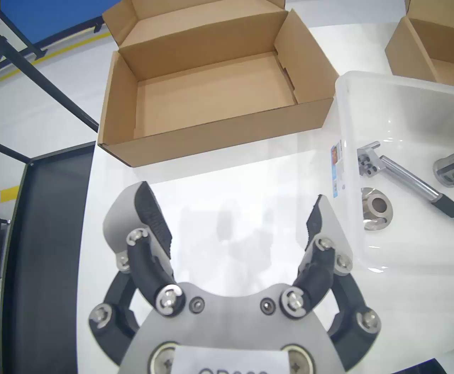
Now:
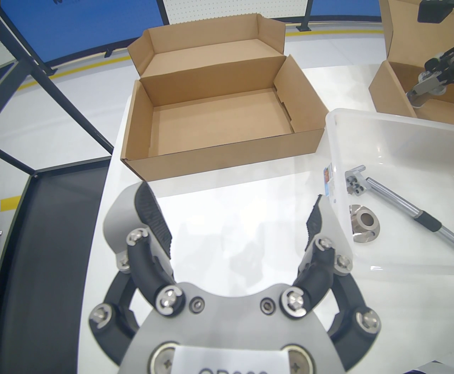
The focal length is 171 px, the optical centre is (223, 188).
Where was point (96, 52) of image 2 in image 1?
[86, 28]
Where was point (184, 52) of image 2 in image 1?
[170, 15]
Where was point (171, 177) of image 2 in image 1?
[159, 162]
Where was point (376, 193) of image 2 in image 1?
[390, 174]
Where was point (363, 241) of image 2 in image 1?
[373, 229]
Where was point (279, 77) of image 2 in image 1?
[280, 38]
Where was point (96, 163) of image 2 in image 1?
[89, 147]
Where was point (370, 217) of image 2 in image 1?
[382, 202]
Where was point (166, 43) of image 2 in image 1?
[149, 7]
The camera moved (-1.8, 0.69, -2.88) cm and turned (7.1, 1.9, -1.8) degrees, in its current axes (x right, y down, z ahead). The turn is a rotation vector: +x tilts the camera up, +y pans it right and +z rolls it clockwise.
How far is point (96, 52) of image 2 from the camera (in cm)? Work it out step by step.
In image 1: (86, 28)
Lens distortion: too large to triangulate
Depth ≈ 139.0 cm
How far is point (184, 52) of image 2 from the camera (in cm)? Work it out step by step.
In image 1: (170, 15)
Lens distortion: too large to triangulate
Depth ≈ 42.2 cm
